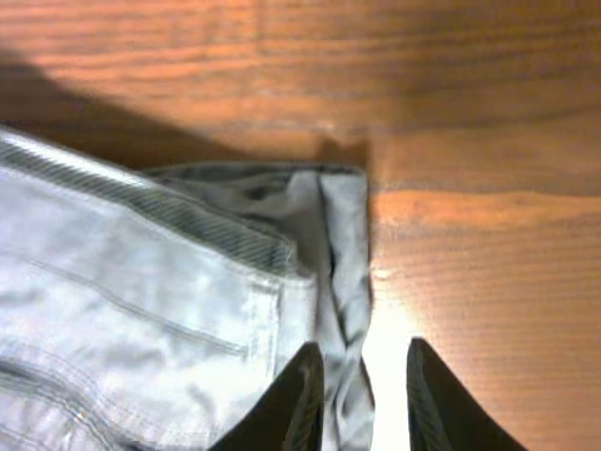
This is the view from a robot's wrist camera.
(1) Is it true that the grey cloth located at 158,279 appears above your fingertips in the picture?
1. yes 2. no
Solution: 1.
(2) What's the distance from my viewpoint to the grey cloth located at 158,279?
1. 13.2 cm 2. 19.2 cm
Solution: 2.
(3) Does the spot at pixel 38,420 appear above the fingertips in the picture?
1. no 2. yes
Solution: 1.
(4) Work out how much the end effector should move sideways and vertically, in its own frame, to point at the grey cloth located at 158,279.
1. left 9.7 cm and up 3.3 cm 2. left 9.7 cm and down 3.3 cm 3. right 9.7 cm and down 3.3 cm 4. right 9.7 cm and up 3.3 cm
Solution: 2.
